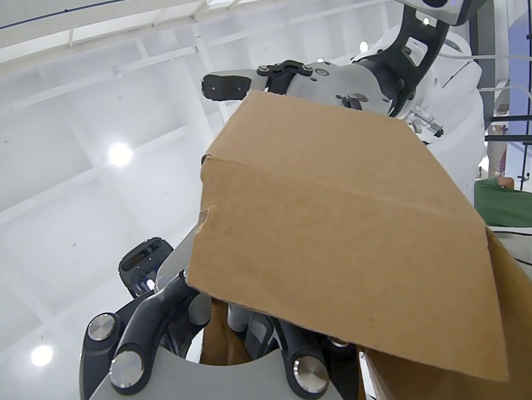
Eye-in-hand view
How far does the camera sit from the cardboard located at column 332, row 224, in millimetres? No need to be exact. 60 mm
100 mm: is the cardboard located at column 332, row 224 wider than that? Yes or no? no
